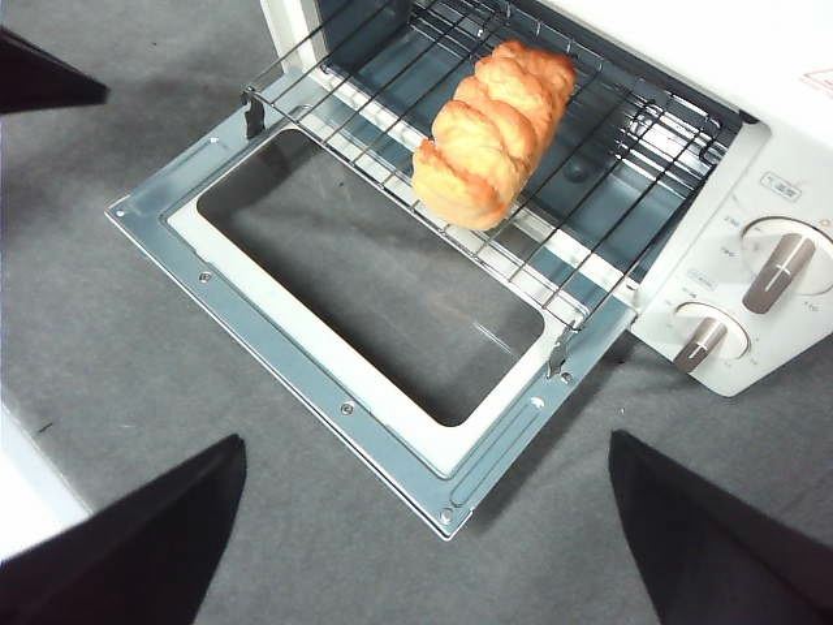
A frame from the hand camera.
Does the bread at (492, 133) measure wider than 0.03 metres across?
Yes
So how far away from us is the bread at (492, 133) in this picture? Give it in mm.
Maybe 296 millimetres.
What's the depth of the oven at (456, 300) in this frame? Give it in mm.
Roughly 390 millimetres from the viewpoint.
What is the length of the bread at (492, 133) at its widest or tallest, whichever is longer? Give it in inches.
3.9 inches.
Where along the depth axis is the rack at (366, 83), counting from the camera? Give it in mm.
Its depth is about 441 millimetres.
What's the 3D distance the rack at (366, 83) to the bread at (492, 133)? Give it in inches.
I'd say 7.2 inches.
